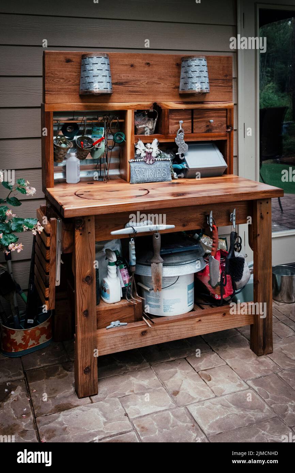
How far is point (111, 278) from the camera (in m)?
2.52
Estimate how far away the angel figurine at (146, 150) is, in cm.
276.0
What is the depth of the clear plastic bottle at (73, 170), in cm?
270.7
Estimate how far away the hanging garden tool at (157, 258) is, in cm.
245.3
